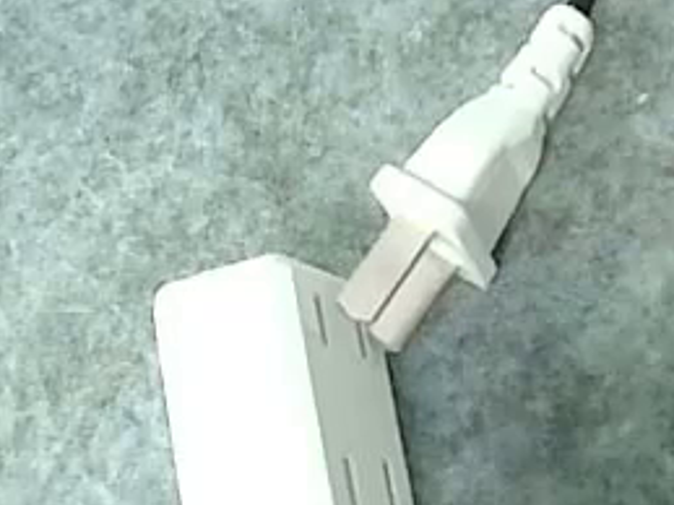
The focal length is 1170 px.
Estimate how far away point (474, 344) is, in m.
0.170
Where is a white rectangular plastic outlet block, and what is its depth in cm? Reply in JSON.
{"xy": [274, 383], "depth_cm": 14.3}
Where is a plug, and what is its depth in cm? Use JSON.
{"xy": [448, 201], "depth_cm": 15.5}
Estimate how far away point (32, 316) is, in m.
0.200
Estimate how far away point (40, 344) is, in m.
0.199
